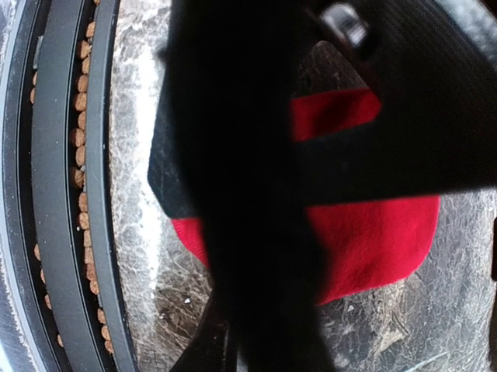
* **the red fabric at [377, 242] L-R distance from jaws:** right: 54 millimeters
